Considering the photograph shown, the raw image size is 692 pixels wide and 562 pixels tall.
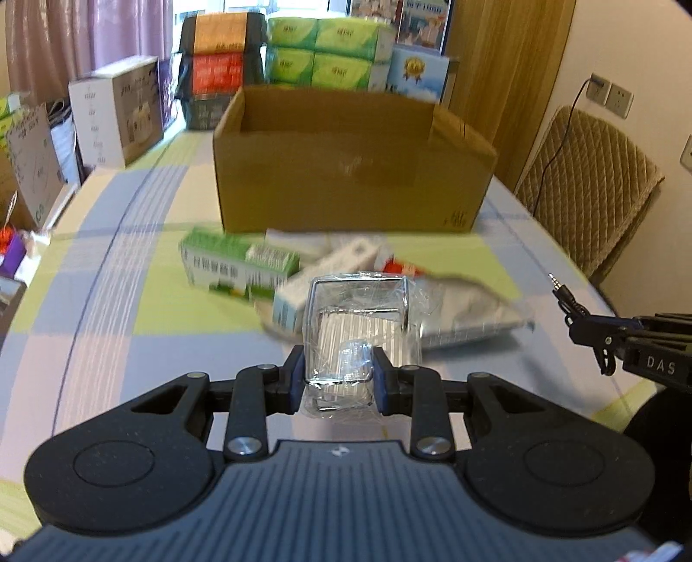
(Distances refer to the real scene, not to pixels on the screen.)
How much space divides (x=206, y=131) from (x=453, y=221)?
0.53 metres

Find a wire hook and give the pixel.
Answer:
(356, 322)

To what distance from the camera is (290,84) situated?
24.22 inches

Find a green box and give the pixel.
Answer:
[237,268]

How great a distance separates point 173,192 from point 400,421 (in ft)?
1.43

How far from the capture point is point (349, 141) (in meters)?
0.31

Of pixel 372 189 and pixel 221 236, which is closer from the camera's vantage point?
pixel 221 236

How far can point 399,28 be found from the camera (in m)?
0.55

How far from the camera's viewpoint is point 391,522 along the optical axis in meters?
0.04

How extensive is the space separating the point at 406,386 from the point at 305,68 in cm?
67.5

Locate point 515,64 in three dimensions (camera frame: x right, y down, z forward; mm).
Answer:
(530, -638, 713)

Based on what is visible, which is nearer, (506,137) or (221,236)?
(221,236)

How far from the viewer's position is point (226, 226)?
1.220 ft

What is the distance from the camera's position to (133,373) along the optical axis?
9.25 inches

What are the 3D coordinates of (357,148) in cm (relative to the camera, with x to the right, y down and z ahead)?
(1.8, -13.3, 32.0)

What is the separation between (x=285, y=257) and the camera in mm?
282

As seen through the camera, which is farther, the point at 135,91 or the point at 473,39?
the point at 473,39

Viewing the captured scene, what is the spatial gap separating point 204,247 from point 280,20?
57.2 cm

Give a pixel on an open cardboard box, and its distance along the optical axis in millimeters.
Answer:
[351,164], 335 millimeters

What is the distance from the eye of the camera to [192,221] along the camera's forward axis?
0.39 meters
